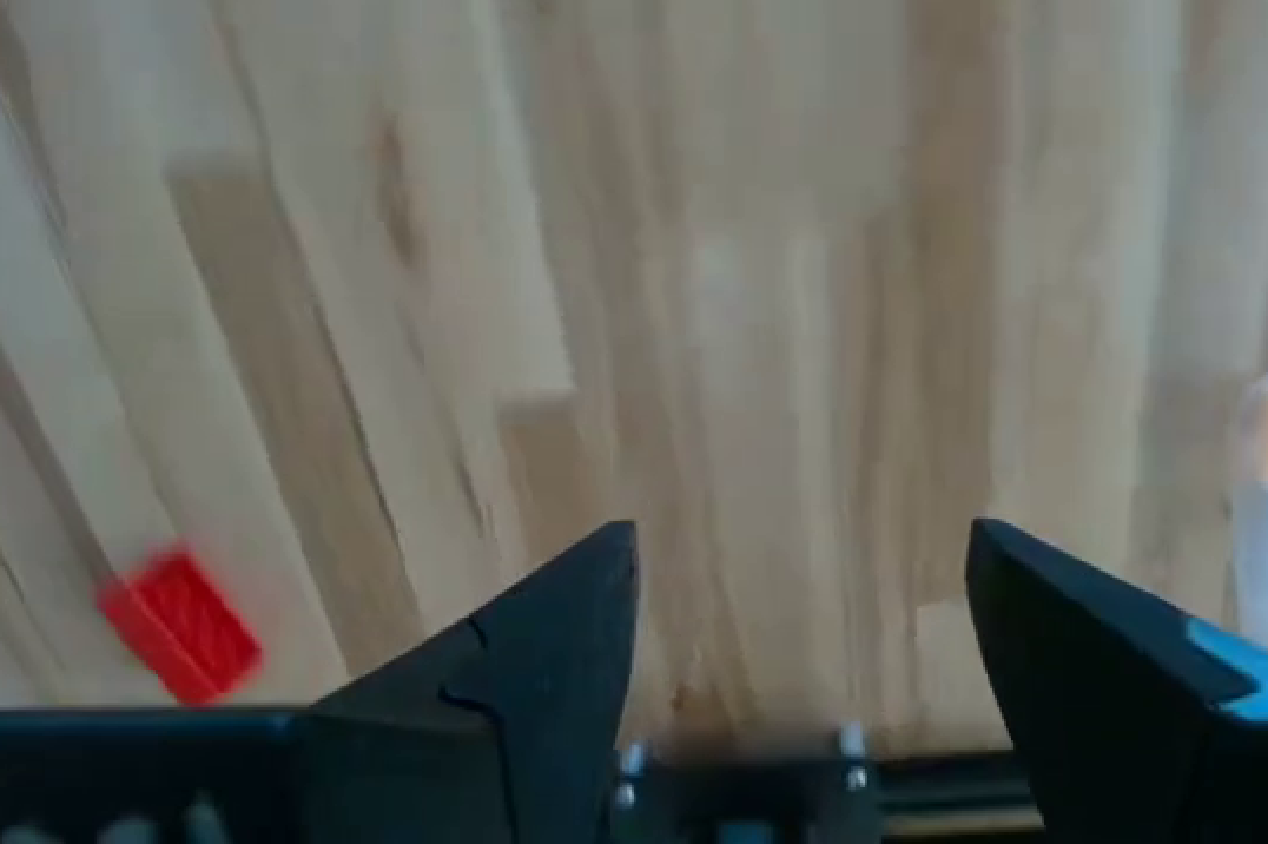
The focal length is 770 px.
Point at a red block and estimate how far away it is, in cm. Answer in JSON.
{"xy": [170, 616], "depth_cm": 33.0}
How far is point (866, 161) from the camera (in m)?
0.269
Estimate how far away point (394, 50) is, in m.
0.258
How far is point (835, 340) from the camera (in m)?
0.294
